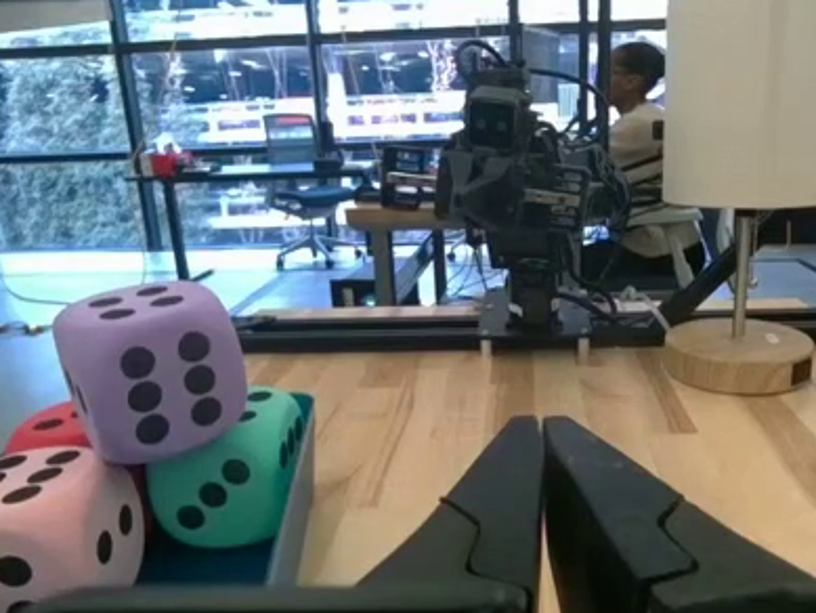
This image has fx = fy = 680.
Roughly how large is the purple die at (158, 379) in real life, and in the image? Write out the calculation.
True size ≈ 10.0 cm
Edge pixels: (128, 286), (183, 452)
Size in the image = √((183 − 128)² + (452 − 286)²) = 175 px
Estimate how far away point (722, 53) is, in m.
0.549
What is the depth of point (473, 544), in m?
0.065
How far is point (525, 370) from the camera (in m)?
0.703
